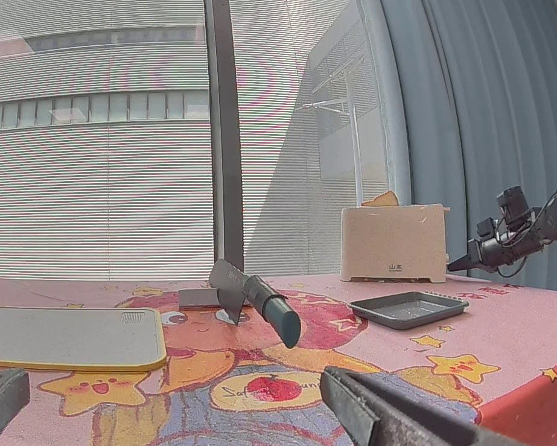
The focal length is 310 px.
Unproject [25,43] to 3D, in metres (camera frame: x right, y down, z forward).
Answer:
(-0.819, -0.655, 0.756)

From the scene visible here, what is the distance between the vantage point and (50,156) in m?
0.778

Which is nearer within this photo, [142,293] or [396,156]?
[142,293]

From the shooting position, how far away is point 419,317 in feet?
1.220

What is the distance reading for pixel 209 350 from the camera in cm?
28.1

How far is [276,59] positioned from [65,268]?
38.71 inches

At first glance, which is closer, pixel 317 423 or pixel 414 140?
pixel 317 423

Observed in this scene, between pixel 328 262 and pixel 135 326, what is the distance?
0.827 metres

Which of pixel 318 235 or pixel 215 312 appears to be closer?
pixel 215 312

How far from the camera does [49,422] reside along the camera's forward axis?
0.421ft

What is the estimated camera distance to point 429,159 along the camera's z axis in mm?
946

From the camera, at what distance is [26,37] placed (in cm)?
76.2

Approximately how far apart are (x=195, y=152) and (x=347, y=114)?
0.550 m

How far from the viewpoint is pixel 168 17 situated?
0.953 meters

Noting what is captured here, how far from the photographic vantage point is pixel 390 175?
1.007 meters

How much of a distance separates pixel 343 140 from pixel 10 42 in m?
1.231

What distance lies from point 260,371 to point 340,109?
102.4 cm

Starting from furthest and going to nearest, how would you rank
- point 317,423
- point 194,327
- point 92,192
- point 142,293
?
1. point 92,192
2. point 142,293
3. point 194,327
4. point 317,423

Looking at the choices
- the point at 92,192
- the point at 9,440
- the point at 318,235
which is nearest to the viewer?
the point at 9,440

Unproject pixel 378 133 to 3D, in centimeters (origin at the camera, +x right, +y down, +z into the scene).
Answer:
(36.5, -30.8, 114.0)

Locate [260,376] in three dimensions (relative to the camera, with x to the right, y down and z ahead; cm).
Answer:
(-0.8, 11.8, 23.5)

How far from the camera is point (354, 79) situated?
1132 mm

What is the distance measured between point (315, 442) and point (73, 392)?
15.9cm
